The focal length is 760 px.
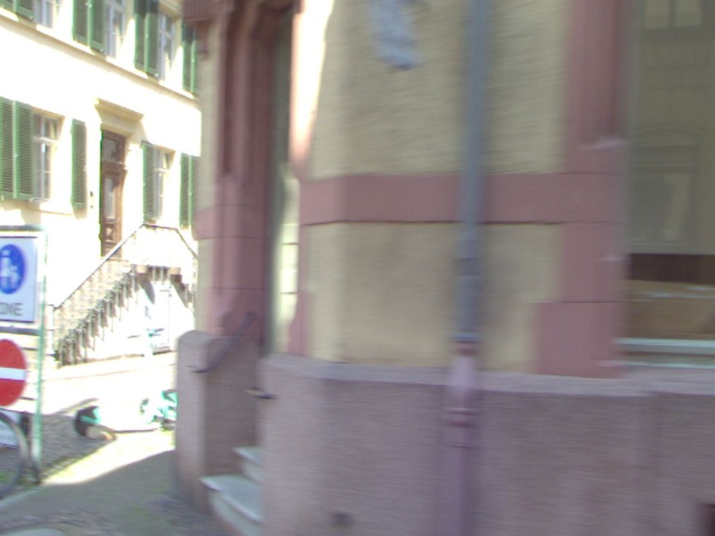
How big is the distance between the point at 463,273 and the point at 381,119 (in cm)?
76

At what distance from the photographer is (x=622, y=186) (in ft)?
11.0

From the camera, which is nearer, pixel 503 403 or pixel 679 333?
pixel 503 403

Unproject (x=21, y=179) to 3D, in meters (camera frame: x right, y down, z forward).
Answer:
(-6.55, -1.67, 14.40)

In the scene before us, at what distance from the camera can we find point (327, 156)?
364 cm

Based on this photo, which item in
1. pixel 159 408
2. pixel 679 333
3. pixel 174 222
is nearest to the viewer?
pixel 679 333

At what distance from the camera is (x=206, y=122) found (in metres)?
5.25

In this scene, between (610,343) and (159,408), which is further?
(159,408)

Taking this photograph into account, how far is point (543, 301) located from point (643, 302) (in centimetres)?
109

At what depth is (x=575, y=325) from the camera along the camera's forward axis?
3.30 m

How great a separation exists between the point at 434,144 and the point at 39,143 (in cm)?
1438

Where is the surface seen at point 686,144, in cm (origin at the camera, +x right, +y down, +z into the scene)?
(313, -113, 767)

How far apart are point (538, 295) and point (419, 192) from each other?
0.67m

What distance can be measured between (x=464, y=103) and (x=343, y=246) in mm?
803

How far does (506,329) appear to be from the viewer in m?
3.37

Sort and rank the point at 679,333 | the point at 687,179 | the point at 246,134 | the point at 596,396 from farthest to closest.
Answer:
the point at 687,179 → the point at 246,134 → the point at 679,333 → the point at 596,396

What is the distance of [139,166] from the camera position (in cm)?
1826

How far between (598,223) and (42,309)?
15.7ft

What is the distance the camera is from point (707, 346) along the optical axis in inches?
139

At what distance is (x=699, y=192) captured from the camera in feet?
25.1

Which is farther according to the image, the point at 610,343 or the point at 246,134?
the point at 246,134

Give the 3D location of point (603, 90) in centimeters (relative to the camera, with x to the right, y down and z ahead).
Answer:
(102, -71, 334)

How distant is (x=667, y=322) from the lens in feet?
13.6
